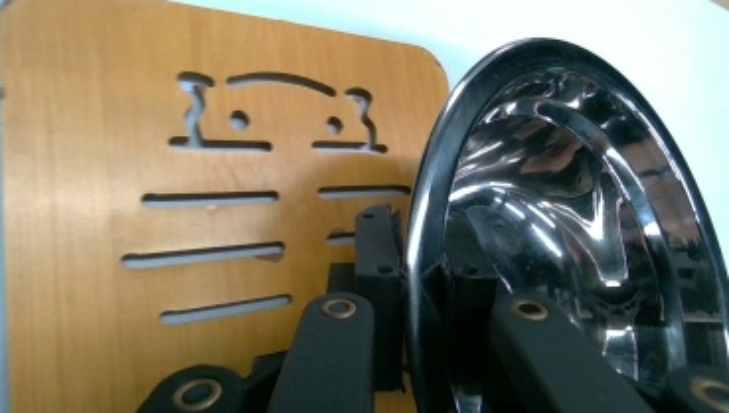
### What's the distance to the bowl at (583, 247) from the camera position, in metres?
0.165 m

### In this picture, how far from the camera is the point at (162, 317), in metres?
0.107 m

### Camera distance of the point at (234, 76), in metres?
0.130 m

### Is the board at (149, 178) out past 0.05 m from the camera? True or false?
True

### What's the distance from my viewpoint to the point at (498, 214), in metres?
0.156 m

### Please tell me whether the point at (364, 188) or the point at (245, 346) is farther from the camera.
The point at (364, 188)

